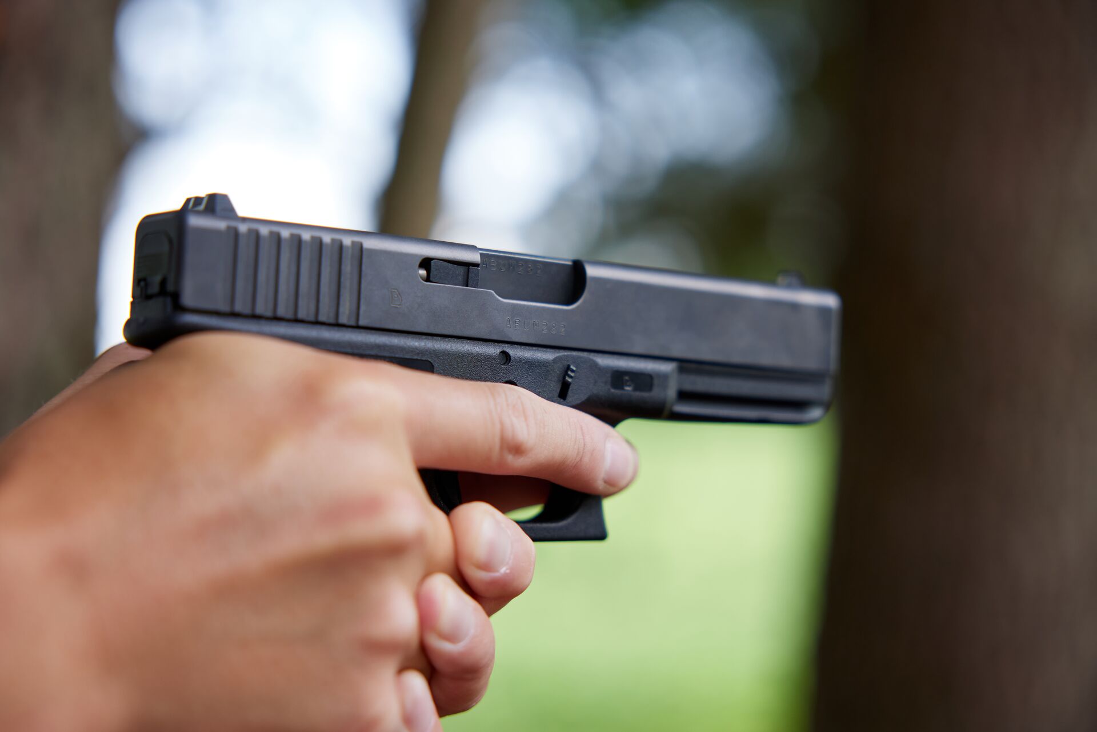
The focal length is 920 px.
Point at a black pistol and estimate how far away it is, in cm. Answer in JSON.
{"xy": [498, 325], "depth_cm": 23.4}
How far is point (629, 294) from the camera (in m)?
0.260
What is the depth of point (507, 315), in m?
0.236
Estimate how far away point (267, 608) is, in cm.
16.7
